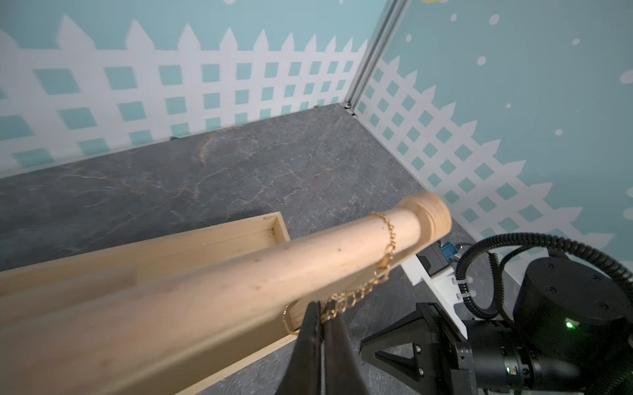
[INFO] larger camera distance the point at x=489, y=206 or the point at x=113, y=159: The point at x=489, y=206.
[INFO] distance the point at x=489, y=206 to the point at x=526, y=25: 0.34 meters.
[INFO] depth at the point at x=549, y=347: 0.19 meters.
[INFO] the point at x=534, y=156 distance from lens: 0.44 meters.
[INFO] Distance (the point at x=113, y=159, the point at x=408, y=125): 0.63 meters.
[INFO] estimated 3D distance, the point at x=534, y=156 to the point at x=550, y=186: 0.06 meters.
